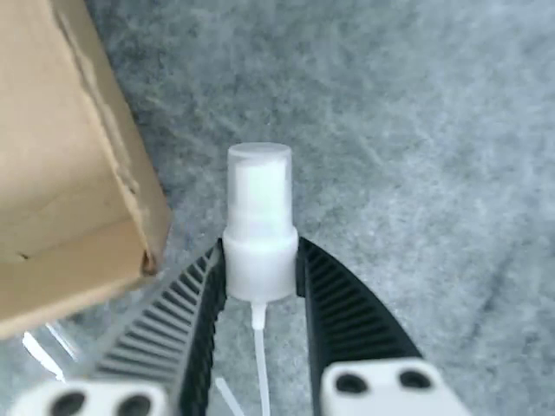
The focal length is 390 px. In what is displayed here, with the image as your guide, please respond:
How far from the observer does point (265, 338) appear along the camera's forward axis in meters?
0.159

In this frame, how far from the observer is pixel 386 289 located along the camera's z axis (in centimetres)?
15.6

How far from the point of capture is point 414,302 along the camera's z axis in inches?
6.15

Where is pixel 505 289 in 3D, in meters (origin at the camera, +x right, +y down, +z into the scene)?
(0.092, 0.031, 0.158)

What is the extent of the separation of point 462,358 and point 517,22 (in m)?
0.129

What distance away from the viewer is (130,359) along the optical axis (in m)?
0.085

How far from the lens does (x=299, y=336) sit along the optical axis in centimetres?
15.9

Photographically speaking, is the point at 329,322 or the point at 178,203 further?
the point at 178,203

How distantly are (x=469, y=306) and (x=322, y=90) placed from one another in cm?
10.4

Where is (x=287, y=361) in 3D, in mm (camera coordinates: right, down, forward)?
(4, 62, 161)

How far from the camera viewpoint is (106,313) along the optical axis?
6.05 inches

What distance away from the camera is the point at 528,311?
161 millimetres

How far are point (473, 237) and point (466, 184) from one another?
0.85 inches

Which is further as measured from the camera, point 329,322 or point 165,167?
point 165,167

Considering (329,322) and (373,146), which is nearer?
(329,322)

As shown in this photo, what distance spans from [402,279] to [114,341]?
109 millimetres

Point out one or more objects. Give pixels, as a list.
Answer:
- cardboard box (61, 173)

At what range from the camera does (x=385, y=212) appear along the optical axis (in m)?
0.148
